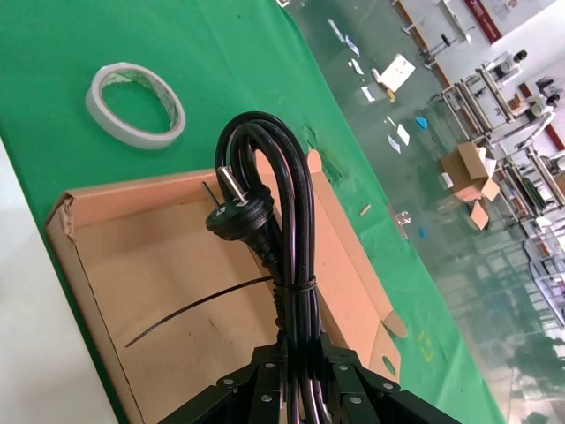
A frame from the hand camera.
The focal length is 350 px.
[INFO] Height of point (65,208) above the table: 0.044 m
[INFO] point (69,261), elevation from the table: 0.015 m
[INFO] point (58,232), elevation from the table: 0.023 m
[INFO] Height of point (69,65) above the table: 0.000 m
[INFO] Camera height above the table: 0.257 m
